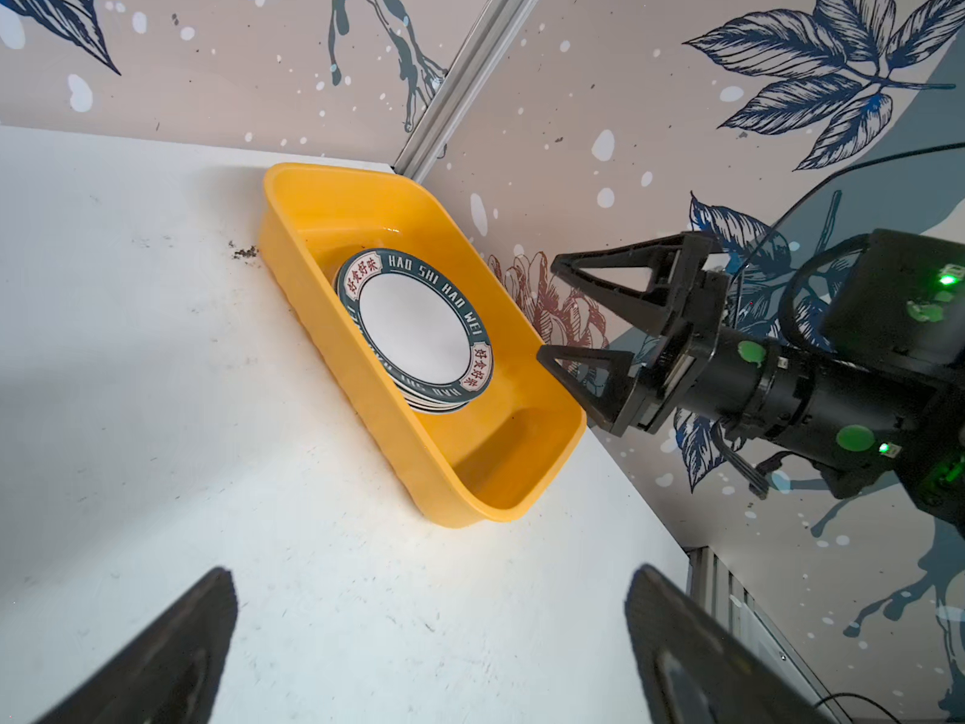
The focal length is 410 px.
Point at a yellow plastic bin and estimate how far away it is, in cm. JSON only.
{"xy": [478, 459], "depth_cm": 41.6}
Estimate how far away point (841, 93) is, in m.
0.400
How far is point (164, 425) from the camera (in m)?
0.261
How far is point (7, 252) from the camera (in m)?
0.264
